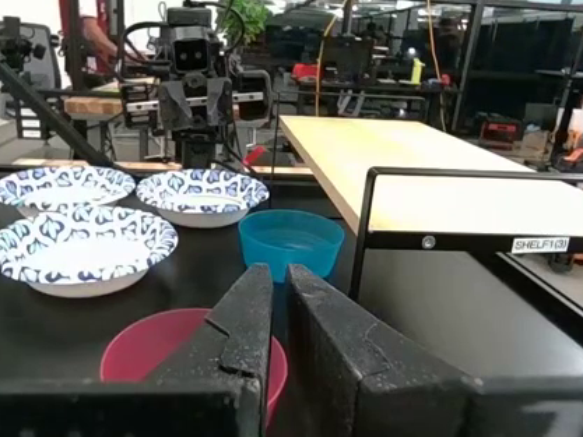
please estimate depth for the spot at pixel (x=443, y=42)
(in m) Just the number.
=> 4.680
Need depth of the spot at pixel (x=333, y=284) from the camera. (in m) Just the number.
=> 0.479
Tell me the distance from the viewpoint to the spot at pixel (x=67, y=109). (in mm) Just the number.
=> 1673
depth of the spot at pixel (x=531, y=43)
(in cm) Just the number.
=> 465.0
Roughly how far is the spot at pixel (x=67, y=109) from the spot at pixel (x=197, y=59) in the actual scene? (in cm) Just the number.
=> 138.0
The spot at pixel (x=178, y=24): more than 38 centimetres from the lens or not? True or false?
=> true
